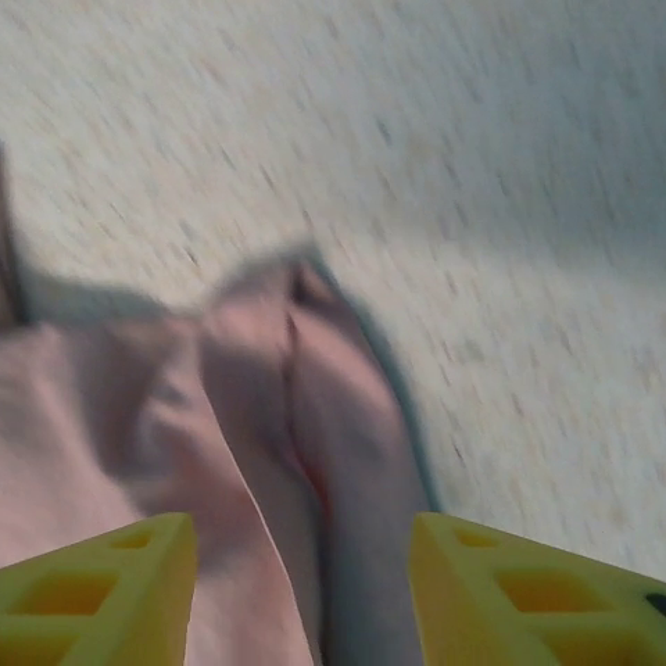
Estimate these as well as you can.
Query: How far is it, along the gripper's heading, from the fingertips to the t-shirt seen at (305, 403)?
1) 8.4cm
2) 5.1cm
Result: 1)
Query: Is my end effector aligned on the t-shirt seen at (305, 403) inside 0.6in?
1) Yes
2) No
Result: 2)
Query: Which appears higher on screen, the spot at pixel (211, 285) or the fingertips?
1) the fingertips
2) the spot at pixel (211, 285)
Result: 2)
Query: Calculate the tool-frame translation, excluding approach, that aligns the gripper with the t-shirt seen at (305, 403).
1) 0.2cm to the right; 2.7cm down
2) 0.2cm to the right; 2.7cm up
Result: 1)
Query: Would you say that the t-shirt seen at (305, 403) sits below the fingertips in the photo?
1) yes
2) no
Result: 2)
